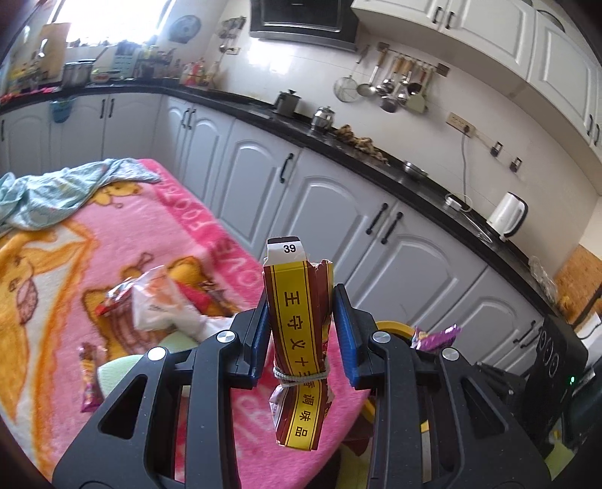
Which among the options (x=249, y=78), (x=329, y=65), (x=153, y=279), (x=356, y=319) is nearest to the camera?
(x=356, y=319)

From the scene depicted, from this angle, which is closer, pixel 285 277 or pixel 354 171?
pixel 285 277

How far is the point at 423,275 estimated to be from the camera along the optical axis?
2.373 feet

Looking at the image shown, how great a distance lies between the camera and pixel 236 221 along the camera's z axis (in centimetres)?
112.3

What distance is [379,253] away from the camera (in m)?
0.792

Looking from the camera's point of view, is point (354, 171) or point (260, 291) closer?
point (260, 291)

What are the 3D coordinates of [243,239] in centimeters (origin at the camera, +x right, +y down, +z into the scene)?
(-28.7, 0.2, 113.4)

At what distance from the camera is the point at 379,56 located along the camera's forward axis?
3.221 ft

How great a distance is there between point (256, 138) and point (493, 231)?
118.8 centimetres

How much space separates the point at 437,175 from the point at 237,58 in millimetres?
1760

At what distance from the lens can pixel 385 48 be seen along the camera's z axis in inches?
37.20

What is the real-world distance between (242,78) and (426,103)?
53.92 inches

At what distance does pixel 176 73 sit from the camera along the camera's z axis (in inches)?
56.43

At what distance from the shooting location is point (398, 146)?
112.4cm

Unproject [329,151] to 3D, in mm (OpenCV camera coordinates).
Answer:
(97, -305, 765)

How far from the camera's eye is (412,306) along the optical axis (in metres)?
0.775

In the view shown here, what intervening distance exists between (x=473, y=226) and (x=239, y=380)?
3.083 feet

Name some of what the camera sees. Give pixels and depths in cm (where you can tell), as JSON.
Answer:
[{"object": "pink blanket", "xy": [113, 244], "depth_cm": 29.3}, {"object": "white kettle", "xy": [506, 220]}, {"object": "small pink wrapper", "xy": [90, 380]}, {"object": "teal cloth", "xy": [56, 192]}]
